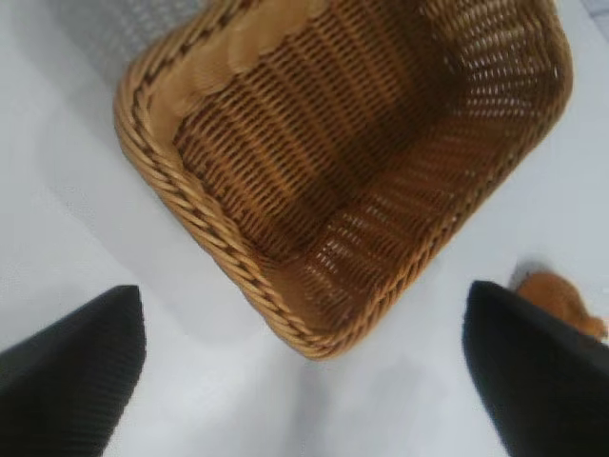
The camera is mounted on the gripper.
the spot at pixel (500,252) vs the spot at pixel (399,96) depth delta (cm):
10.1
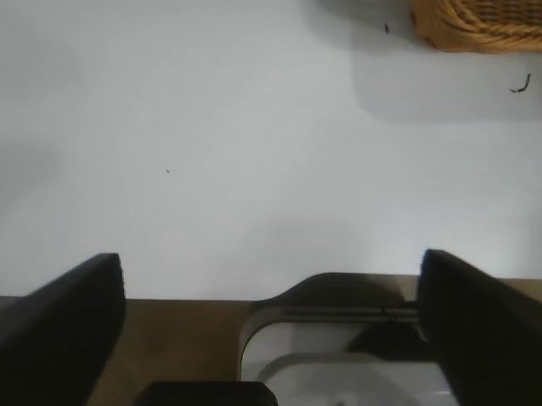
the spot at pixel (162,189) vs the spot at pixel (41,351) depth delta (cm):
24.0
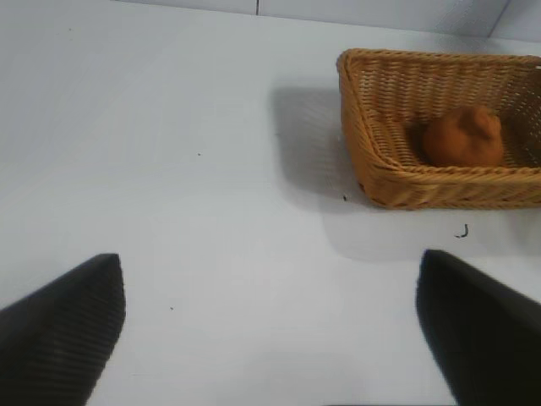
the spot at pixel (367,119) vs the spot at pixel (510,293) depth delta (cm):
32.8
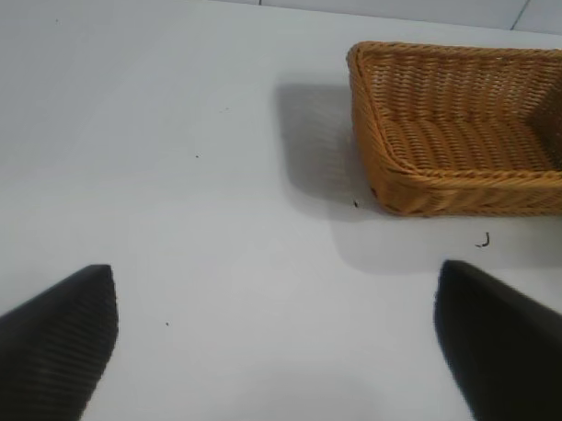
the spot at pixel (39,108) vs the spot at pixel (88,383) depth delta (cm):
38.4
